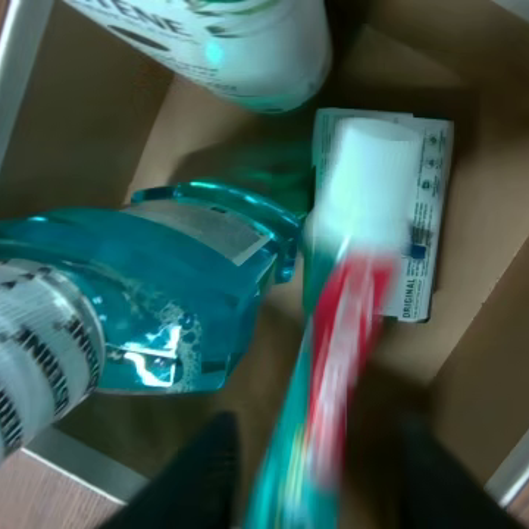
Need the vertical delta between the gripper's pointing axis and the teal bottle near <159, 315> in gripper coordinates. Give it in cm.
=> up by 1.7 cm
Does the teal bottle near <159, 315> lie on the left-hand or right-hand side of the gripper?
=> left
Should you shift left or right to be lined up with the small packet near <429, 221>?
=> right
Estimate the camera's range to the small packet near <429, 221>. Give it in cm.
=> 19.7 cm
